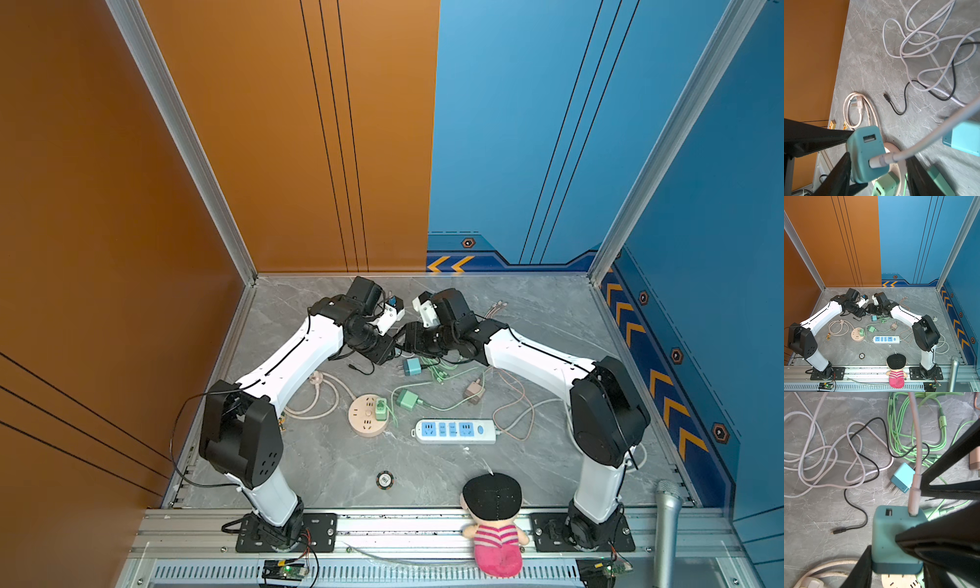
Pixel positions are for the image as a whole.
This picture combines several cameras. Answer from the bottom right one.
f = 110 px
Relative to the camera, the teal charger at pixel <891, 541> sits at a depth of 8 cm.
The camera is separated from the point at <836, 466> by 24 cm.
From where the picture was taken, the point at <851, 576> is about 7 cm away.
